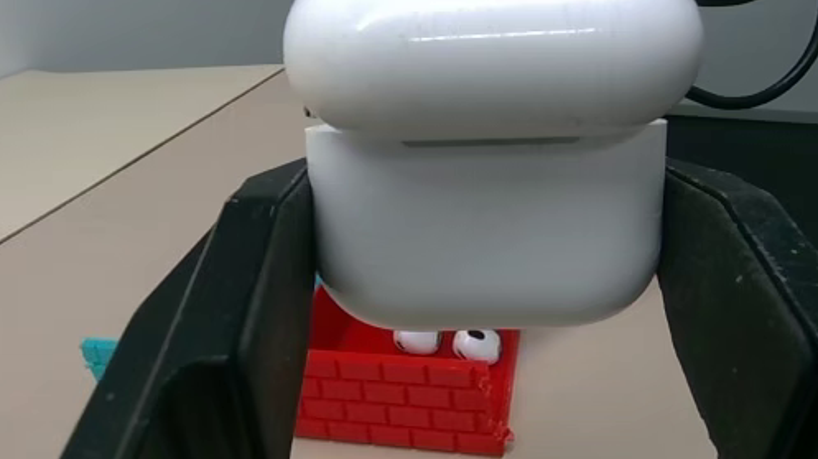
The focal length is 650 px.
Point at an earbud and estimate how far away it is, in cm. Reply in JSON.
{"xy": [474, 344], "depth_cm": 23.1}
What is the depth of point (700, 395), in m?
0.078
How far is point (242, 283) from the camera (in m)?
0.066
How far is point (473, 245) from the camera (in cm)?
8.8
